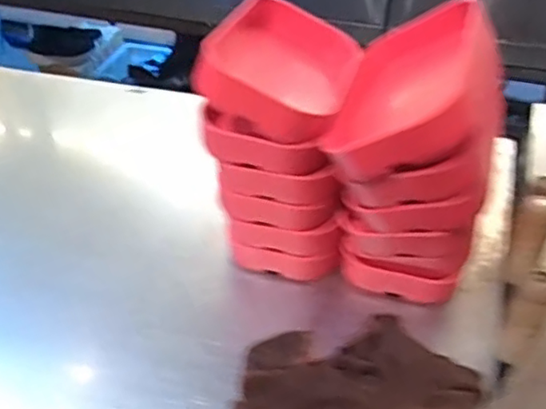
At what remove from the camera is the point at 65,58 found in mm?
1996

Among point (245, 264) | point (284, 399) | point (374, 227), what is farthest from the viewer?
point (245, 264)

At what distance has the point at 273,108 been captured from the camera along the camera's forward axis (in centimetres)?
50.8

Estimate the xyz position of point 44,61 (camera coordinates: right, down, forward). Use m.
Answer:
(-0.744, -0.462, 1.957)

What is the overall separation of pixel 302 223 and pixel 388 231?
80 millimetres

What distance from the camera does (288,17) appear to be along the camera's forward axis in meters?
0.64

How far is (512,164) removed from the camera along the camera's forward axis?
756 mm

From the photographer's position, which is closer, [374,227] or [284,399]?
[284,399]

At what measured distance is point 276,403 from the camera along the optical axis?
521 millimetres

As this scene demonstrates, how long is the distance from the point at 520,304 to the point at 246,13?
36.9 cm

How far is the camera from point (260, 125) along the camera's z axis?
51.8 cm

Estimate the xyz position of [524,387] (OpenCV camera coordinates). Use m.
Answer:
(0.169, 0.125, 0.422)

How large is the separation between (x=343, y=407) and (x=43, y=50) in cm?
178.6

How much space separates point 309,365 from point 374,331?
2.73 inches

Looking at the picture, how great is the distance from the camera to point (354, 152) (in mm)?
504

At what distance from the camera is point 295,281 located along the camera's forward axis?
25.38 inches

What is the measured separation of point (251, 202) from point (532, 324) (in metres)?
0.27

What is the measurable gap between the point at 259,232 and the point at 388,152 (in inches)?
6.85

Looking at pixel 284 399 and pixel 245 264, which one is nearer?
pixel 284 399

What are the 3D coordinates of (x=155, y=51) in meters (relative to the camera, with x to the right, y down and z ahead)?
(-0.406, -0.517, 2.098)

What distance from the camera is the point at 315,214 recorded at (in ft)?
1.92

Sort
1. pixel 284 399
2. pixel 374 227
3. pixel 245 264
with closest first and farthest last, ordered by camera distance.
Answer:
pixel 284 399
pixel 374 227
pixel 245 264
